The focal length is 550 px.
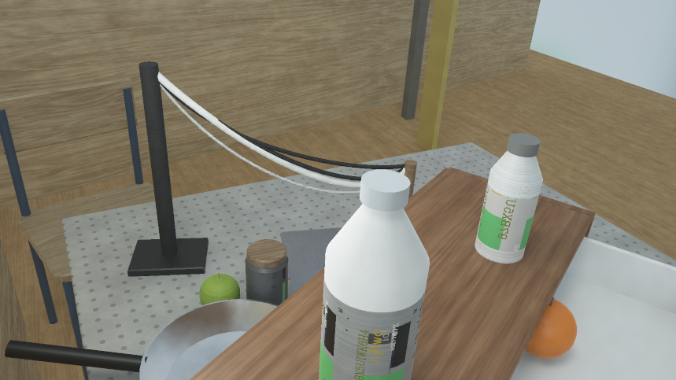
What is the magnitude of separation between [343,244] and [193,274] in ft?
2.242

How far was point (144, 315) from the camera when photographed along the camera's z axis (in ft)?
2.849

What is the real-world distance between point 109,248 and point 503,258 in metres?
0.746

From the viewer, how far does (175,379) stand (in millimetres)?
756

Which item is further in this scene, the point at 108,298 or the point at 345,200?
the point at 345,200

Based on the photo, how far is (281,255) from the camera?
83.9 centimetres

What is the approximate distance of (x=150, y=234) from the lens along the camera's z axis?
3.507 feet

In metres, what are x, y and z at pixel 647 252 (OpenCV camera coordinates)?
(0.627, 0.128, 1.105)

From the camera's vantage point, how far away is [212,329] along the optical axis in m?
0.833

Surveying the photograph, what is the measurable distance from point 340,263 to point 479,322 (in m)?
0.216

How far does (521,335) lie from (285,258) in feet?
1.432

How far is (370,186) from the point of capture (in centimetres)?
32.6

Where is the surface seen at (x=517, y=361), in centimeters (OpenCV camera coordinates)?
(15.1, 14.4, 45.9)

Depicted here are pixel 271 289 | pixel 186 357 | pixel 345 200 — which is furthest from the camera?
pixel 345 200

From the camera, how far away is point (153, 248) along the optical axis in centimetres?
100.3

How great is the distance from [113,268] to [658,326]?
83.8cm

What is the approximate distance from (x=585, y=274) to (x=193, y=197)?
0.816 m

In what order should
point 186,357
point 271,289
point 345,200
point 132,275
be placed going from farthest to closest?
point 345,200 > point 132,275 > point 271,289 > point 186,357

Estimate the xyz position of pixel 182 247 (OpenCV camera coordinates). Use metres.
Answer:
(-0.286, 0.106, 1.010)

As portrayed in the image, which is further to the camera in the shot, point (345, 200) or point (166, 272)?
point (345, 200)

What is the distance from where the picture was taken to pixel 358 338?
1.152ft

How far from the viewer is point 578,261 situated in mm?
695
